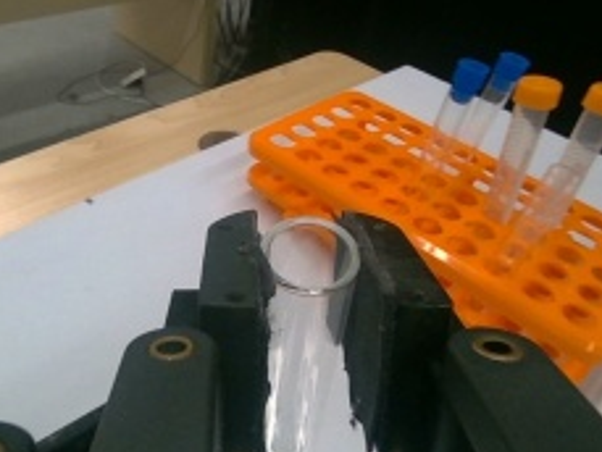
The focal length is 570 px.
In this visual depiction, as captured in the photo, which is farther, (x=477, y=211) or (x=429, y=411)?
(x=477, y=211)

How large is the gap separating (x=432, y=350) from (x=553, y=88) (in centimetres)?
26.7

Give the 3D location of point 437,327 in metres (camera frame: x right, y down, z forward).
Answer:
(0.018, 0.014, 0.080)

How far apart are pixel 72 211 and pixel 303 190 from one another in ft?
0.510

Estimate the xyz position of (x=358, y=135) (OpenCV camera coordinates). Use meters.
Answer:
(0.039, -0.063, 0.408)

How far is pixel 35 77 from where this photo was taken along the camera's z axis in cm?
185.2

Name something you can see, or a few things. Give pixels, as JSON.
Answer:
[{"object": "uncapped clear test tube", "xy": [303, 332]}]

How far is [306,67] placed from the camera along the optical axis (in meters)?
0.644

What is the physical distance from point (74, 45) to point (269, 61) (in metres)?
0.967

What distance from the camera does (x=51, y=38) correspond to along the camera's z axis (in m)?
2.100

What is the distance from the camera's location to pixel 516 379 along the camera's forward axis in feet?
0.227

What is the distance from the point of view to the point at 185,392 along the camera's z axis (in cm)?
6.2

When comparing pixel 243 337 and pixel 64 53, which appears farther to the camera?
pixel 64 53

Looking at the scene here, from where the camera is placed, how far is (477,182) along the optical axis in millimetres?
389

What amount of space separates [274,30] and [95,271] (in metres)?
1.263

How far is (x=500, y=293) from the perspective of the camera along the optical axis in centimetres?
30.5

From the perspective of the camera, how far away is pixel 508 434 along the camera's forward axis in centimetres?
5.9

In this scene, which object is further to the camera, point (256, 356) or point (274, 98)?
point (274, 98)
